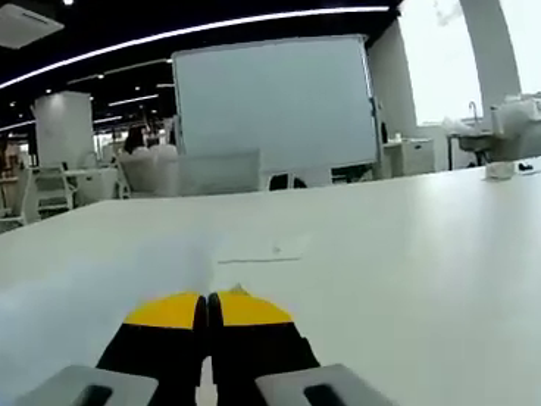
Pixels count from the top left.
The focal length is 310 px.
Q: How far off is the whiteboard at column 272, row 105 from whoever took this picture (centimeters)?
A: 130.7
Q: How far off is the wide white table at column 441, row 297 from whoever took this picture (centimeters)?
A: 29.3
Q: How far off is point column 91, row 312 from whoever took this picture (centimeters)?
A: 30.7
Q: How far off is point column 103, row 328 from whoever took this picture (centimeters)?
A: 27.9
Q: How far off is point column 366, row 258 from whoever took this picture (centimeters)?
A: 43.7
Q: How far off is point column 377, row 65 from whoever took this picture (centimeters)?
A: 524.8
